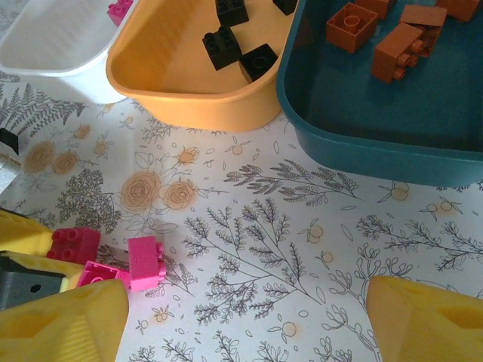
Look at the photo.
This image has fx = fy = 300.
### Which side of centre, left or right, is the only one the pink lego near (74, 245) is absent from?
Right.

### For someone facing the lens head-on, which arm, right or left, could reach the brown-orange lego near (352, 26) without crossing their body?
Left.

### From which side should air be blown at the pink lego near (74, 245) to move it toward the photo's middle, right or left?
Left.

### Would taping a card over the left half of the image leave the orange tray near (160, 65) mostly uncovered?
No.

### If you rotated this photo by 180 degrees, would the pink lego near (74, 245) be the higher of the two, compared with the brown-orange lego near (352, 26)?
Yes.

